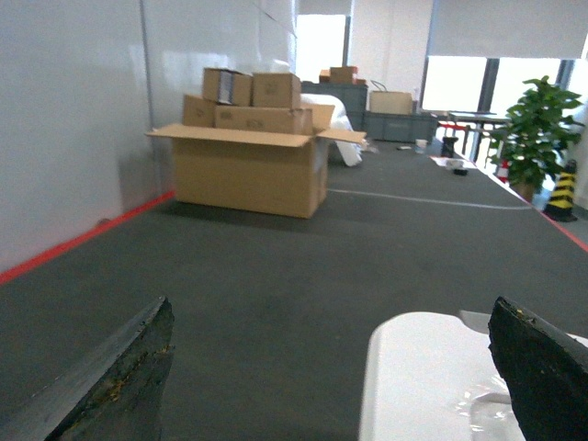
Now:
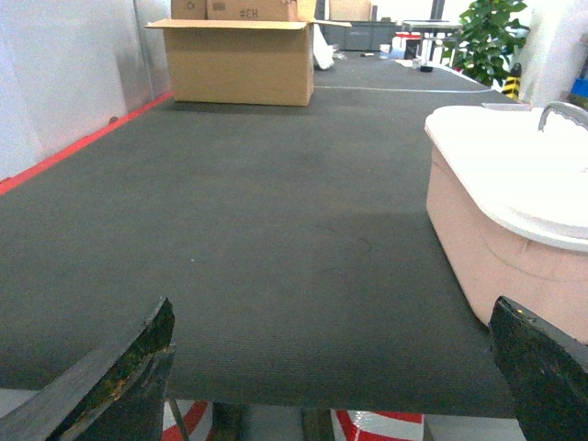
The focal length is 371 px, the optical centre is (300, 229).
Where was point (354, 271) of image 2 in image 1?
out of view
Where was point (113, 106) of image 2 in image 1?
[106, 206]
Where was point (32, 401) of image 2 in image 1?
on the gripper
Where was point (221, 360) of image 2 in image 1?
out of view
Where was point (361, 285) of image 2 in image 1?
out of view
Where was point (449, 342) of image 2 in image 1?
out of view
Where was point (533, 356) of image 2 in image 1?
on the gripper
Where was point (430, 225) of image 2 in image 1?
out of view
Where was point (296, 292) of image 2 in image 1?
out of view
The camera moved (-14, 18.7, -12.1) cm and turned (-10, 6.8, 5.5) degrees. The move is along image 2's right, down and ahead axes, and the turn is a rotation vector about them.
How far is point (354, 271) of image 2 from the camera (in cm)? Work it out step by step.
In image 1: out of view, so can't triangulate
Depth by eye ≈ 46.2 cm
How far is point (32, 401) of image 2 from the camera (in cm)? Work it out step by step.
In image 1: it moves with the camera, so can't triangulate
Depth by eye ≈ 6.6 cm
